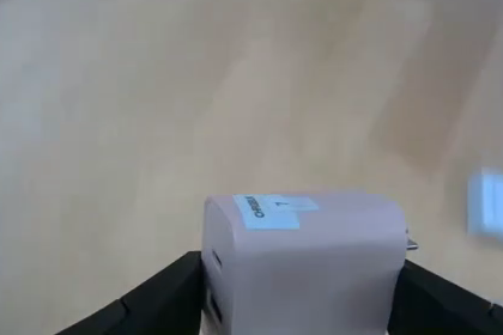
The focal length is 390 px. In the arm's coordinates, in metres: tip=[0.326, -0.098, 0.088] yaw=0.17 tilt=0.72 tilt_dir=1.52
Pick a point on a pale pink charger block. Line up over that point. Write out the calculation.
Pale pink charger block: pixel (302, 280)
Spot straight below the gripper: (290, 269)
Offset right in the image ~ -0.005 m, ignoring height (the point only appears right of the landing spot because of the viewpoint)
Offset up in the image ~ -0.006 m
Image right, in the arm's axes = (cos(yaw), sin(yaw)) = (cos(0.17), sin(0.17)) = (0.986, 0.169)
Image up, in the arm's axes = (-sin(yaw), cos(yaw)) = (-0.169, 0.986)
Move = offset right * image right + offset up * image up = -0.005 * (0.986, 0.169) + (-0.006) * (-0.169, 0.986) = (-0.004, -0.007) m
Target = tip + move = (0.326, -0.098) + (-0.004, -0.007) = (0.322, -0.105) m
Length of the move = sqrt((-0.004)**2 + (-0.007)**2) = 0.008 m
Already lined up (within 0.02 m)? 0.008 < 0.02, so yes
